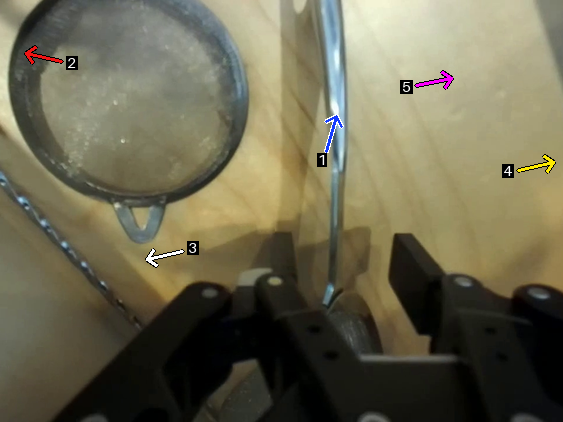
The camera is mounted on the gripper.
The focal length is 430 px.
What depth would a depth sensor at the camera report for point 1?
Roughly 16.3cm from the viewpoint.
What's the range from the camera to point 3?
Approximately 16.5cm.
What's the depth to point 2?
Roughly 13.1cm from the viewpoint.
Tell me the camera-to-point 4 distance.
20.2cm or so.
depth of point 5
17.6cm, roughly.
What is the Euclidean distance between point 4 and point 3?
Just about 18.5cm.
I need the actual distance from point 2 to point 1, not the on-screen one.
About 10.6cm.
